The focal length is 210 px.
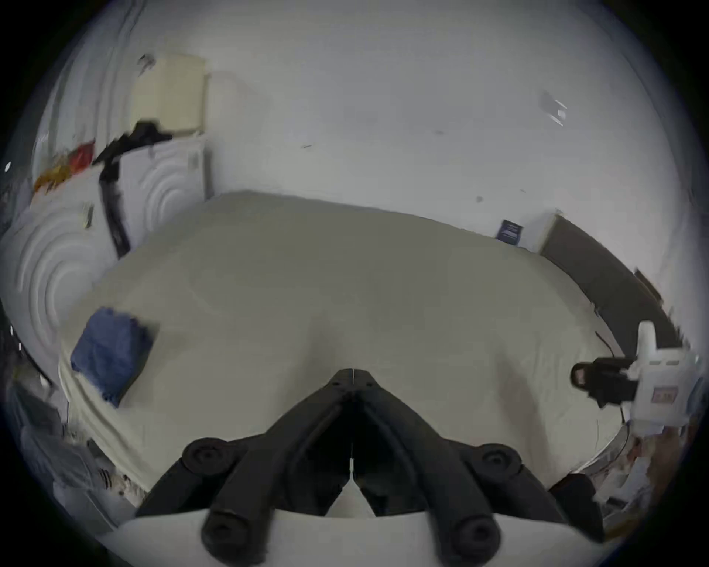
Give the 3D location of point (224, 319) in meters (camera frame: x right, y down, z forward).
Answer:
(-0.252, 0.067, 0.354)

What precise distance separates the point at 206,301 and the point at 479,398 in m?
0.567

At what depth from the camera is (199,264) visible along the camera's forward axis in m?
0.469

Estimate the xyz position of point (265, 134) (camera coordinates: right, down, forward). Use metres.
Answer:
(-0.481, -0.808, 0.873)

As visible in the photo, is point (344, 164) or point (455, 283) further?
point (344, 164)

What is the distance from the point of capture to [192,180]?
2.630 ft

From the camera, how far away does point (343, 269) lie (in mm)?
537

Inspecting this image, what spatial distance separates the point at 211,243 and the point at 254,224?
0.632 ft

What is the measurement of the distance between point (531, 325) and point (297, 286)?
2.134 feet

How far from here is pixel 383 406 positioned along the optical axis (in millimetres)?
73

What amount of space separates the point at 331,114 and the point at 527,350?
121.6 centimetres

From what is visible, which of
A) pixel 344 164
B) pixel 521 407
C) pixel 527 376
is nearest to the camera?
pixel 521 407

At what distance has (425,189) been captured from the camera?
99.8 centimetres

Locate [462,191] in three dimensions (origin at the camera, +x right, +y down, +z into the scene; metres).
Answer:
(0.587, -0.507, 0.972)

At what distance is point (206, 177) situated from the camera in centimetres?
101.1

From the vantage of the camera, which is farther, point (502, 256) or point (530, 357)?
point (502, 256)

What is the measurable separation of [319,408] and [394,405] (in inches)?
1.18

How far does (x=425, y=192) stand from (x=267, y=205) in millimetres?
808

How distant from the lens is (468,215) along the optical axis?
104.4 cm

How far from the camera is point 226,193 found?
1.078 meters

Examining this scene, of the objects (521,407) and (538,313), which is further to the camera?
(538,313)

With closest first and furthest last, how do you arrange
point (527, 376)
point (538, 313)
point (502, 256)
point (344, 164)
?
point (527, 376) → point (538, 313) → point (502, 256) → point (344, 164)

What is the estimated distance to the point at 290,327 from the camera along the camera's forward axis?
368mm
